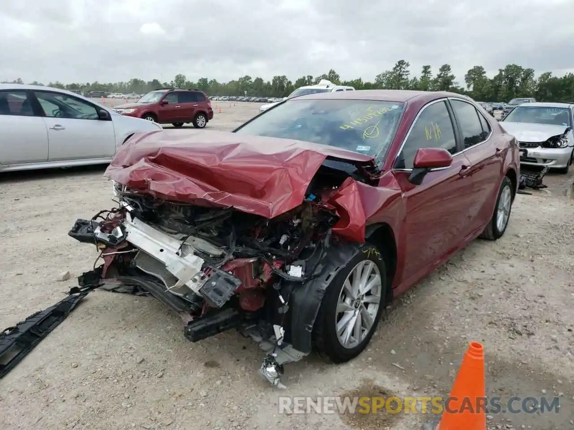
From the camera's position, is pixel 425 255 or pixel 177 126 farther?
pixel 177 126

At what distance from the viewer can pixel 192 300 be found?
2701 mm

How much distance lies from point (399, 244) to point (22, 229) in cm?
450

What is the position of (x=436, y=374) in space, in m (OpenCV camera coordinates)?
(0.97, 1.04, 2.85)

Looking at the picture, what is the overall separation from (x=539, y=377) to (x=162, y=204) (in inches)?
108

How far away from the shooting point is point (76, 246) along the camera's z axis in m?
4.75

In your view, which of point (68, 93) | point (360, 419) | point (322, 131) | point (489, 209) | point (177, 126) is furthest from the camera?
point (177, 126)

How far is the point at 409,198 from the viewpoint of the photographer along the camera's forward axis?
3.15m

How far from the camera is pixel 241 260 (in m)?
2.55

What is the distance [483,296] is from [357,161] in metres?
2.02

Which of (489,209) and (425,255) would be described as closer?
(425,255)

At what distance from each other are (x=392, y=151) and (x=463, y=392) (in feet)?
5.47

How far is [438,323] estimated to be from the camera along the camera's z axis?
3451 millimetres

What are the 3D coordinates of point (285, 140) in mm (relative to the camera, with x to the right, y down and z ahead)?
(-8, -520, 3061)

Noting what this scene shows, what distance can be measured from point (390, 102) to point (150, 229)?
2.16 m

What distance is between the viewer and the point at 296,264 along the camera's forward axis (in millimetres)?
2613

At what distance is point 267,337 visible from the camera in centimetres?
271

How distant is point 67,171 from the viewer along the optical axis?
872cm

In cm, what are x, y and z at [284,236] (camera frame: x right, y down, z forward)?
(-1, 13, 270)

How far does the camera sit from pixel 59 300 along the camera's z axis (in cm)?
362

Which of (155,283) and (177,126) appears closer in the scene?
(155,283)

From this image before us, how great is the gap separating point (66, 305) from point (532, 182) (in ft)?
27.2

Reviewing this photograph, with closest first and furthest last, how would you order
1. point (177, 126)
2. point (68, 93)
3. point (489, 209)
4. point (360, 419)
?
point (360, 419) < point (489, 209) < point (68, 93) < point (177, 126)
